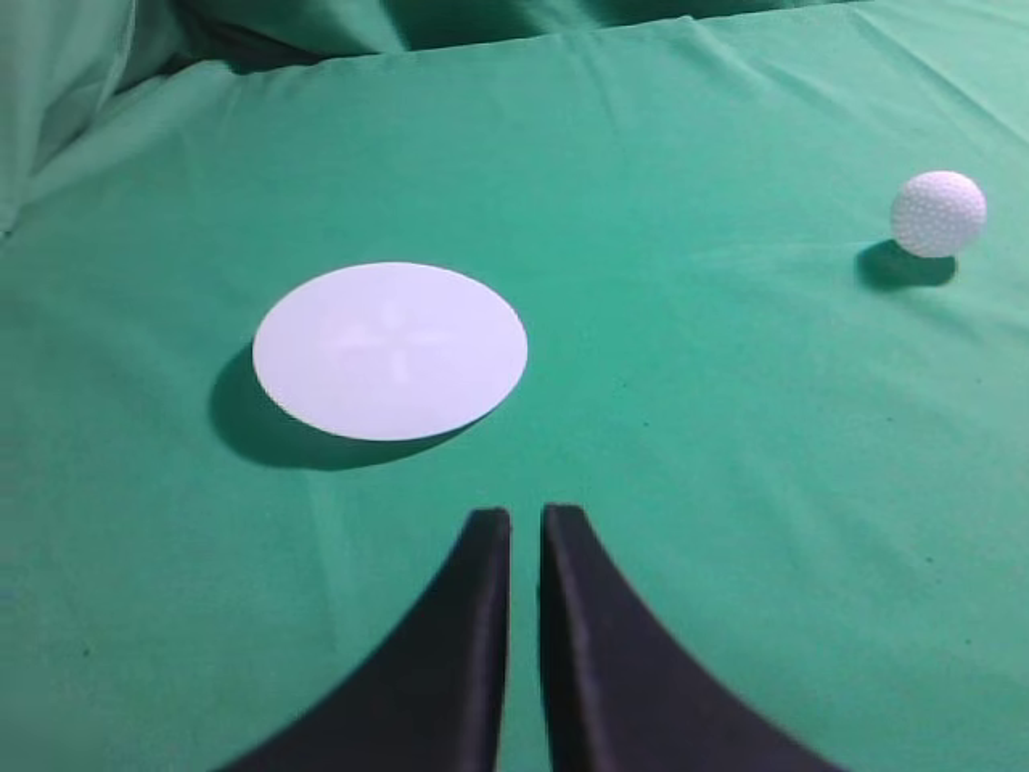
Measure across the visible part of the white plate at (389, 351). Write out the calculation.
Physical size ≈ 11.8 cm
Opposite edges: (253, 351), (528, 351)
Apparent size = 528 - 253 = 275 px
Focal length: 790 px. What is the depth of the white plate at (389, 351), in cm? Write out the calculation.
Distance from the camera = focal length × physical size / apparent size = 790 × 11.8 / 275 = 33.9 cm
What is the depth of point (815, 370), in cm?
32.4
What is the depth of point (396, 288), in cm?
37.7
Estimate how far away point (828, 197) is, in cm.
42.9
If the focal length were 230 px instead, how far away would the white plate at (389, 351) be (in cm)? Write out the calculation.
Distance from the camera = focal length × physical size / apparent size = 230 × 11.8 / 275 = 9.9 cm
